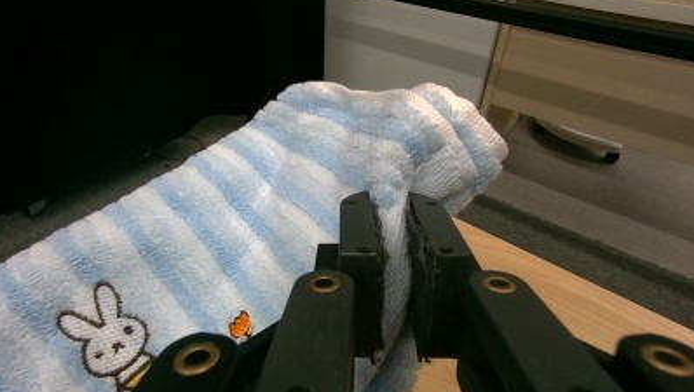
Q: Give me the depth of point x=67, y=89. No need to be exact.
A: 111 cm
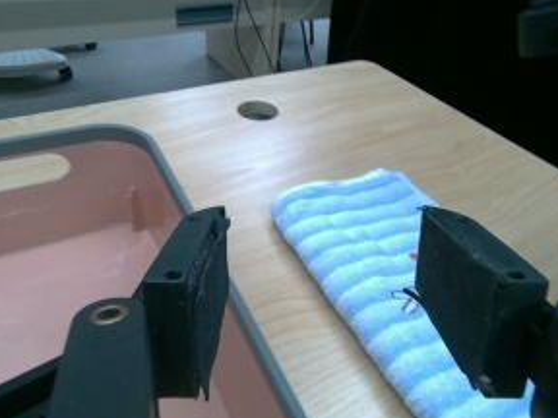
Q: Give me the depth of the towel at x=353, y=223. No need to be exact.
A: 34 cm
